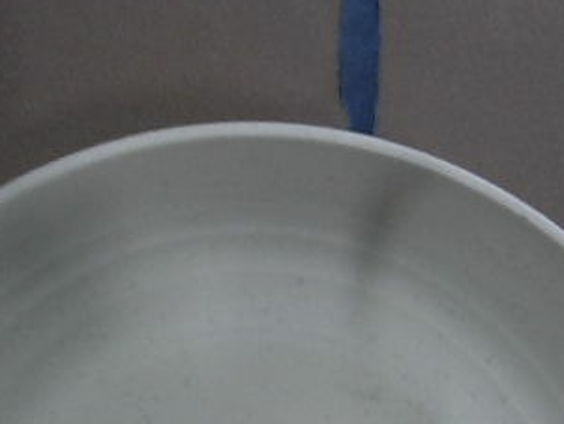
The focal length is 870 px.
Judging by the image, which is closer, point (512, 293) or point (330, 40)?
point (512, 293)

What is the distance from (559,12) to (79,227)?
125mm

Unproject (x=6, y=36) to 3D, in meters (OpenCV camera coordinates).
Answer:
(-0.063, -0.040, 0.202)

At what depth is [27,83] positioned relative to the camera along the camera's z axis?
20.1 centimetres

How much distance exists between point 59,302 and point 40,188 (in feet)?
0.092

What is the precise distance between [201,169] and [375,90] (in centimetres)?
5.2

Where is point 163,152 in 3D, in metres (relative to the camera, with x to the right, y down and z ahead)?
(-0.024, -0.012, 0.175)

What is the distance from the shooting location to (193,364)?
0.192 metres

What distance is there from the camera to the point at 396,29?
0.211 m

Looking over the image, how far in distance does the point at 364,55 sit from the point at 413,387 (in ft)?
0.257

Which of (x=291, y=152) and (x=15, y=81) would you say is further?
(x=15, y=81)

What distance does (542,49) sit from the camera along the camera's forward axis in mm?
213

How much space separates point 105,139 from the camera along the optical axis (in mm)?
201

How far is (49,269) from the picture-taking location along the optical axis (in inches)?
7.12

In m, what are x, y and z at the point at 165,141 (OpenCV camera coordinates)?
(-0.023, -0.014, 0.173)

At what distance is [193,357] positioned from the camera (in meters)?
0.192

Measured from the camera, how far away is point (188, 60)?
0.673ft

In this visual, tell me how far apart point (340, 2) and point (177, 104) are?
46 mm

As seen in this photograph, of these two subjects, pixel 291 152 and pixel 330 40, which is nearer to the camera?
pixel 291 152

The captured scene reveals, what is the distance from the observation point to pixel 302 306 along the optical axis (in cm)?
19.4
